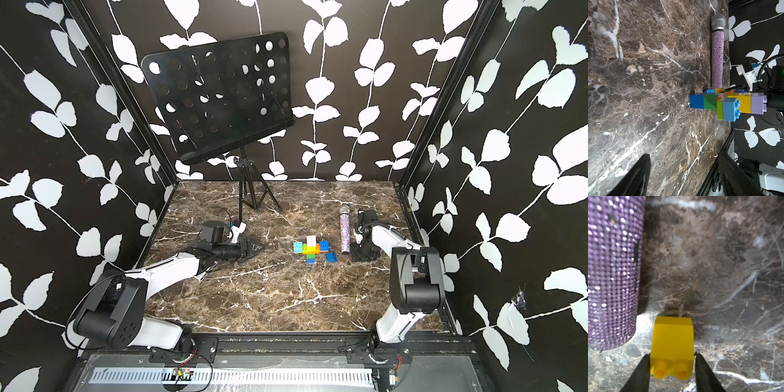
**Please give the horizontal and the vertical move that line up the jaws with the glittery pink microphone seen at x=604, y=269. Roughly is fine.**
1 inch to the left; 3 inches up.

**Tell me how far into the scene the glittery pink microphone seen at x=604, y=269 sits, measured from the camera. Roughly is fine.**
Roughly 2 inches.

**in the cam frame, jaws up or down toward the yellow brick seen at x=672, y=343**
Up.

